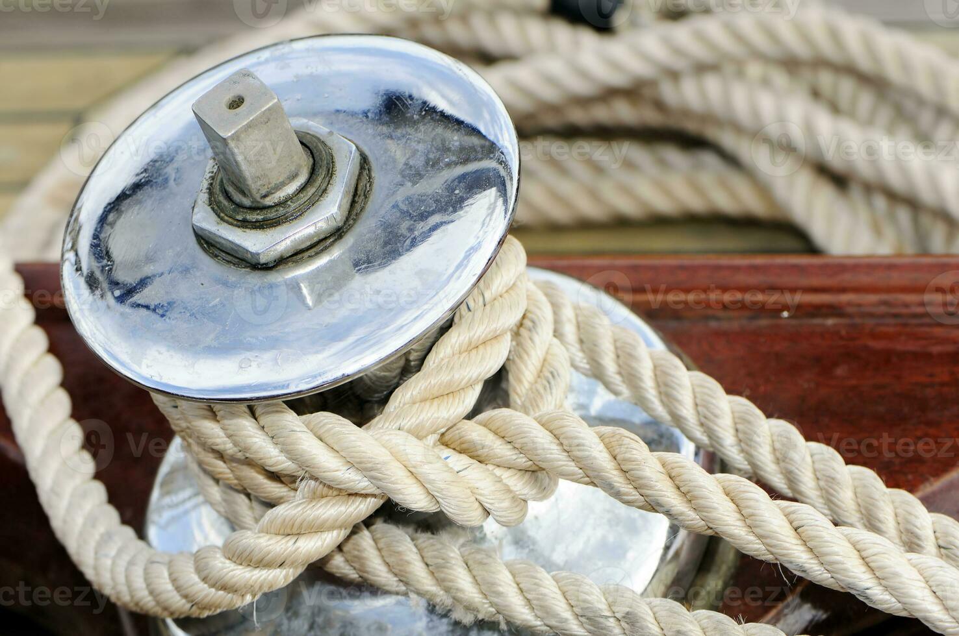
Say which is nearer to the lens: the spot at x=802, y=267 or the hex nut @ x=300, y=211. the hex nut @ x=300, y=211
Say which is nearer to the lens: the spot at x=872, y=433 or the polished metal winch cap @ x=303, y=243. the polished metal winch cap @ x=303, y=243
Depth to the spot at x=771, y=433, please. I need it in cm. about 45.6 cm
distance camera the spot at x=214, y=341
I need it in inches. about 16.0 in
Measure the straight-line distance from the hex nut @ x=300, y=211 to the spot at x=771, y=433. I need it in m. about 0.173 m
